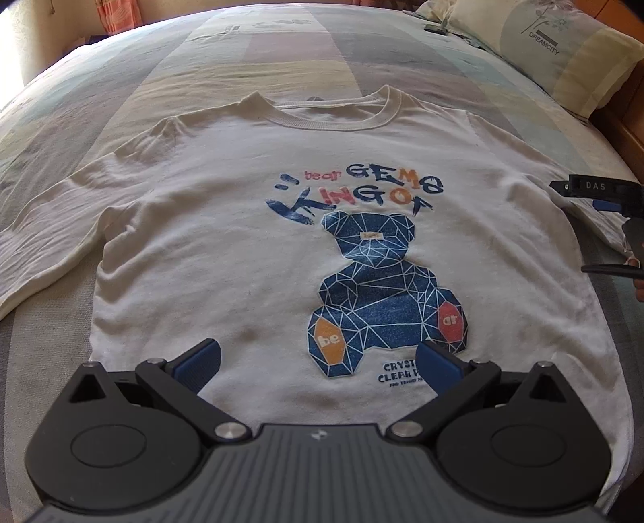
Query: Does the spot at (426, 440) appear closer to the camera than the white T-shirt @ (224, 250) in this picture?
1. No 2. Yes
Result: 2. Yes
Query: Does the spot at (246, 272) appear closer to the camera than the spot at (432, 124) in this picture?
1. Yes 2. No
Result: 1. Yes
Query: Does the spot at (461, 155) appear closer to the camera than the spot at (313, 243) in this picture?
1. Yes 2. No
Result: 2. No
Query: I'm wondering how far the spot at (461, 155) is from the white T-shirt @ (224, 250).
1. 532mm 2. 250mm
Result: 2. 250mm
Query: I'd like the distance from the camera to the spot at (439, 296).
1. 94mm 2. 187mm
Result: 2. 187mm
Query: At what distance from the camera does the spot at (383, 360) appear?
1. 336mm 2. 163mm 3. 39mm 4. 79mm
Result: 2. 163mm
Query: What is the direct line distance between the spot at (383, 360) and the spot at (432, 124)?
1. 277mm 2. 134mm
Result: 1. 277mm
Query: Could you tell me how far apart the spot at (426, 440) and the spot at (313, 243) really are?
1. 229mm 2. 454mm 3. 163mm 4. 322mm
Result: 3. 163mm
